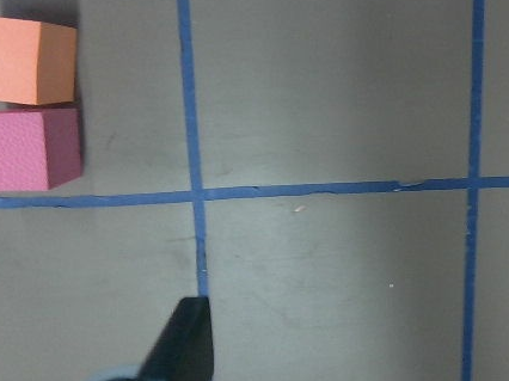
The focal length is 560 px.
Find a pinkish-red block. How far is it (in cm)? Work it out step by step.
Location: (19, 149)
Endpoints: (19, 109), (24, 190)
Span in pixels = sqrt((24 - 19)**2 + (190 - 109)**2) = 81 px
Real span ~ 6.2 cm
Distance from the camera = focal length * real span / span in pixels = 560 * 6.2 / 81 = 42.9 cm
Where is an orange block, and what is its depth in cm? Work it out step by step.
Location: (11, 60)
Endpoints: (10, 102), (18, 19)
Span in pixels = sqrt((18 - 10)**2 + (102 - 19)**2) = 83 px
Real span ~ 6.1 cm
Distance from the camera = focal length * real span / span in pixels = 560 * 6.1 / 83 = 41.2 cm
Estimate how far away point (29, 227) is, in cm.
49.0
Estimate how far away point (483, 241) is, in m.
0.50
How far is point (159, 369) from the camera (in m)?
0.11
